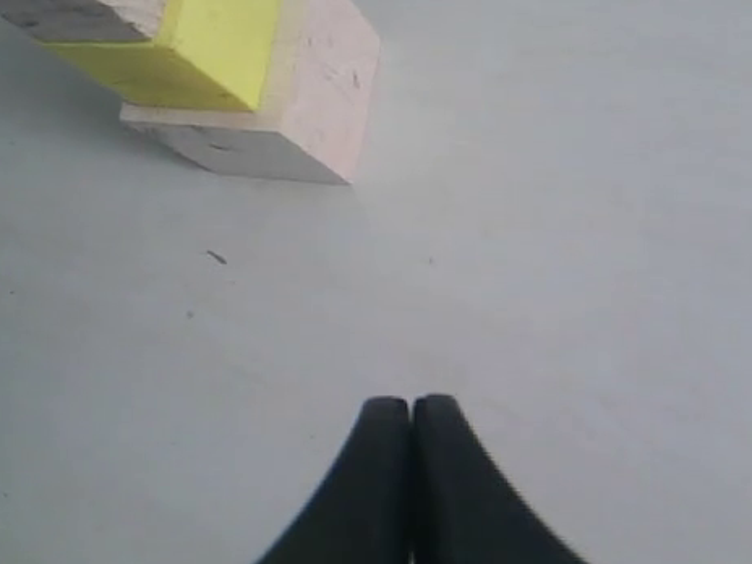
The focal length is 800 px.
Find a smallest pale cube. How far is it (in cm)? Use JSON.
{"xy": [303, 136], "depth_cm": 34.0}
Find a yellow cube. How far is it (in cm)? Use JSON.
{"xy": [206, 59], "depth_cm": 29.1}
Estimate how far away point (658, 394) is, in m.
0.324
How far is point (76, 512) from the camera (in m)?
0.403
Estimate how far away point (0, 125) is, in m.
0.483
